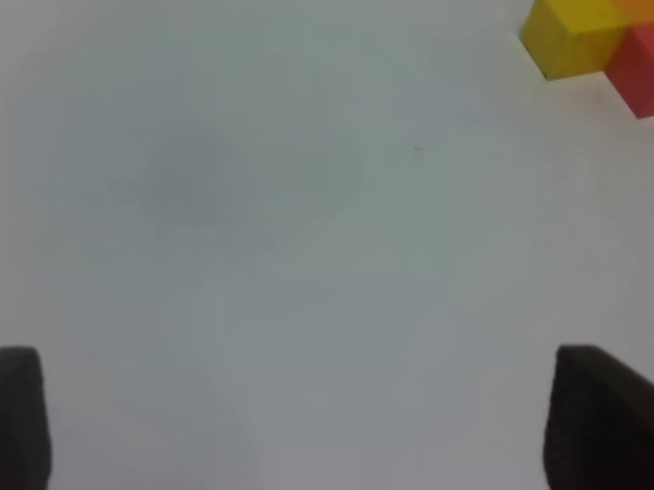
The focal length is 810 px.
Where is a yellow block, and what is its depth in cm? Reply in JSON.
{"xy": [573, 32], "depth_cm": 46.0}
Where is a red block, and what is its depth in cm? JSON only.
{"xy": [653, 71], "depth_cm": 45.2}
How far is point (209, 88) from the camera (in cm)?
47.1
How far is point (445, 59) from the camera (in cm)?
49.1
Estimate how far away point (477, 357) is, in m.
0.378
